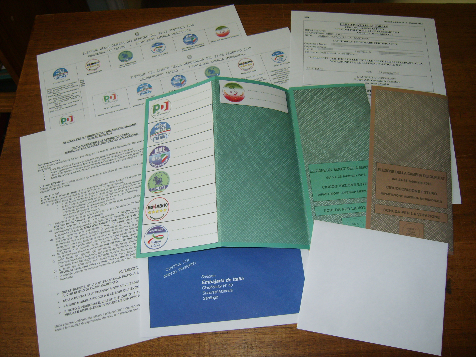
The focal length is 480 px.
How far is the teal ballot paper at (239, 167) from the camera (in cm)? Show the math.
Edge pixels: (143, 164), (368, 164)
Real size: about 27.5 cm
Size in pixels = 368 - 143 = 225 px
Depth = focal length * real size / size in pixels = 480 * 27.5 / 225 = 58.7 cm
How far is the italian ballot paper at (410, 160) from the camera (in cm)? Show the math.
Edge pixels: (410, 90), (410, 236)
Real size: about 18.1 cm
Size in pixels = 236 - 90 = 146 px
Depth = focal length * real size / size in pixels = 480 * 18.1 / 146 = 59.5 cm
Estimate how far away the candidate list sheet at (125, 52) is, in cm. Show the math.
Edge pixels: (41, 93), (245, 35)
Real size: about 29.4 cm
Size in pixels = sqrt((245 - 41)^2 + (93 - 35)^2) = 212 px
Depth = focal length * real size / size in pixels = 480 * 29.4 / 212 = 66.6 cm
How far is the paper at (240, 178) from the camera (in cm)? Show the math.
Edge pixels: (144, 166), (368, 166)
Real size: about 27.5 cm
Size in pixels = 368 - 144 = 224 px
Depth = focal length * real size / size in pixels = 480 * 27.5 / 224 = 58.9 cm
